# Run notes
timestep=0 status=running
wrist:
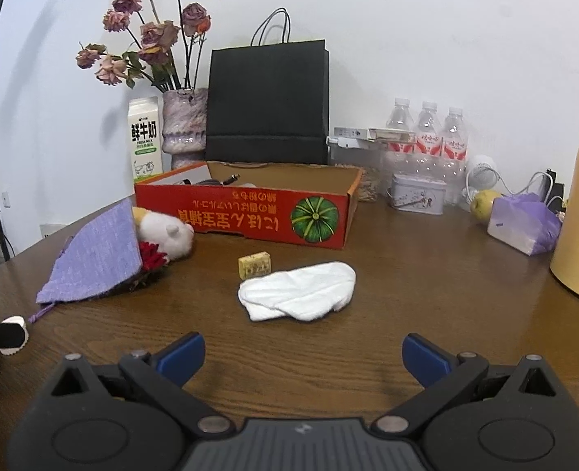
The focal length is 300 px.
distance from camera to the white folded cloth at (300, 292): 0.257 m
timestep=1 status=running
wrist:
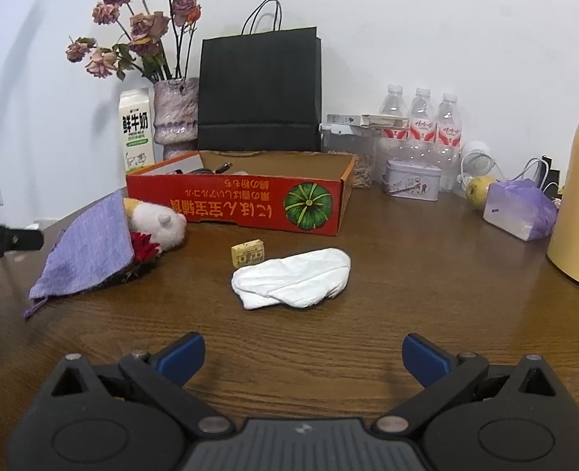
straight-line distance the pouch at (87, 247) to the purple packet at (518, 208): 0.580 m
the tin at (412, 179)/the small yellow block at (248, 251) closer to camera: the small yellow block
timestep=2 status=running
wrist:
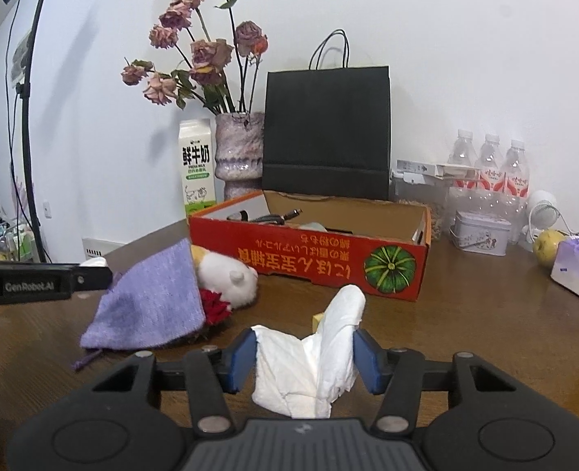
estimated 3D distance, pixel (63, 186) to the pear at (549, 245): 1.675 m
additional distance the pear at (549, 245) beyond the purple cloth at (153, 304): 0.113 m
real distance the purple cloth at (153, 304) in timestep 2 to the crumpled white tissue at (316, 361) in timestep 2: 0.200 m
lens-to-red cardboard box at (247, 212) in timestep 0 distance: 0.385 m
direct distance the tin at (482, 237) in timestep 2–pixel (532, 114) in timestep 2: 0.327 m
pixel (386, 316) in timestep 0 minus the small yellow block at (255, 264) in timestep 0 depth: -0.054 m
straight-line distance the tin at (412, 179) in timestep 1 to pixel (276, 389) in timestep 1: 0.477 m
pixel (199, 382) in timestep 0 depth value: 0.174 m
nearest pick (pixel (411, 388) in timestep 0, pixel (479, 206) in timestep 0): pixel (411, 388) in timestep 0
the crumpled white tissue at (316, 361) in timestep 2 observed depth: 0.129 m
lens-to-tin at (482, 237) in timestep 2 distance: 0.464 m
